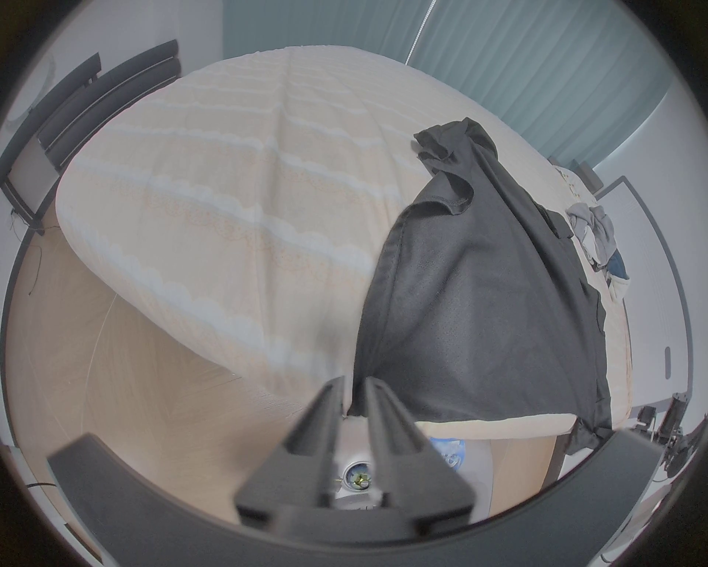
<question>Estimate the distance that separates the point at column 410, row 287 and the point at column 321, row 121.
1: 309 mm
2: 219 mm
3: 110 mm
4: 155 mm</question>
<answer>2</answer>
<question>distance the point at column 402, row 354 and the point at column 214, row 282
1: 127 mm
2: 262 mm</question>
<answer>1</answer>
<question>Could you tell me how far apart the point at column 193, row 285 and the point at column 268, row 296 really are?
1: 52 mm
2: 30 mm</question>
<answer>1</answer>
